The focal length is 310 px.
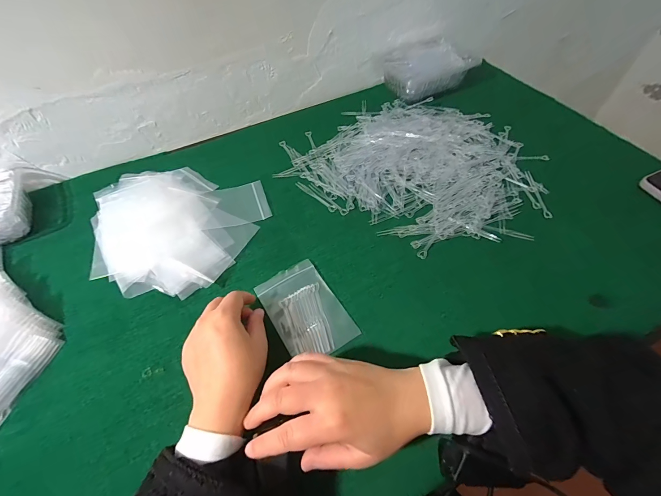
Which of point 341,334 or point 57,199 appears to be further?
point 57,199

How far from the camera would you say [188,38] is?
0.46m

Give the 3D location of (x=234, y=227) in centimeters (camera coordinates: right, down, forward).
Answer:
(-13.9, -3.0, 44.9)

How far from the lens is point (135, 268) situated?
0.40m

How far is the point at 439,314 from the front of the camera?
0.37 metres

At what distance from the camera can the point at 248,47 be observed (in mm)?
503

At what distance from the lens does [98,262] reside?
1.345 feet

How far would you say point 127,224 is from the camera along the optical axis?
0.43 metres

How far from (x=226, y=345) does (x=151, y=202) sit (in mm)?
287

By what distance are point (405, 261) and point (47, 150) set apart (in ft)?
1.86

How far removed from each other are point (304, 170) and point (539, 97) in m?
0.50

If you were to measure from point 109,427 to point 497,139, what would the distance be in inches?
26.42

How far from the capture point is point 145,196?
1.512 ft

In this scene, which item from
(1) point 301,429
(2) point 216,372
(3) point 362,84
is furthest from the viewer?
(3) point 362,84

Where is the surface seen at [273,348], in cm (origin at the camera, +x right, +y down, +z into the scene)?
(-6.4, 11.3, 35.0)

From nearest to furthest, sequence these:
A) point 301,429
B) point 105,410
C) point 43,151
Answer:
point 301,429
point 105,410
point 43,151

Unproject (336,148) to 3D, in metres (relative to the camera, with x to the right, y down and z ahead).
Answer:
(0.010, -0.171, 0.533)

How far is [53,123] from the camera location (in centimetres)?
46.0

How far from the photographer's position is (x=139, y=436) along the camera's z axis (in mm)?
313

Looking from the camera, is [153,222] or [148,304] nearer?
[148,304]

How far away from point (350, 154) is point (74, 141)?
0.44 metres

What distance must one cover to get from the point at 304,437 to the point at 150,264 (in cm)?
29.8

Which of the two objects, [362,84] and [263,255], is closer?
[263,255]
